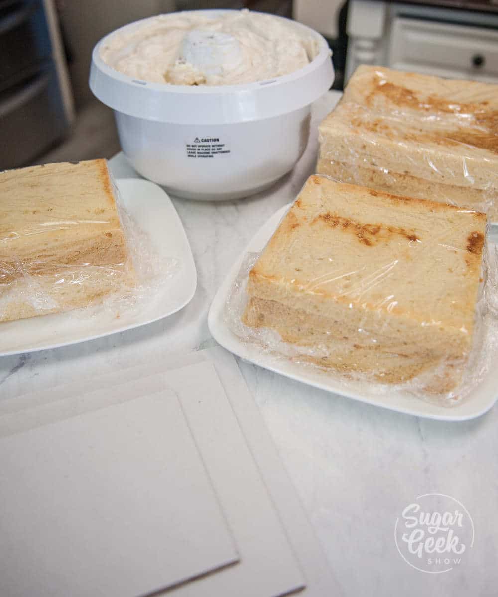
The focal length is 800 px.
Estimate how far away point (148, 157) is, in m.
0.90
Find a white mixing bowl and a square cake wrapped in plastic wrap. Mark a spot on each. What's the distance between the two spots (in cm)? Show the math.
White mixing bowl: at (214, 124), depth: about 84.0 cm
Square cake wrapped in plastic wrap: at (368, 286), depth: about 71.2 cm
Gap in the image plane: about 22.4 cm
Depth gap = 84.0 - 71.2 = 12.8 cm
Total distance = sqrt(gap in the image plane^2 + depth gap^2) = sqrt(22.4^2 + 12.8^2) = 25.8 cm
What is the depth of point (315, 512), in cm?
66.4
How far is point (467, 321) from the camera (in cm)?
68.3
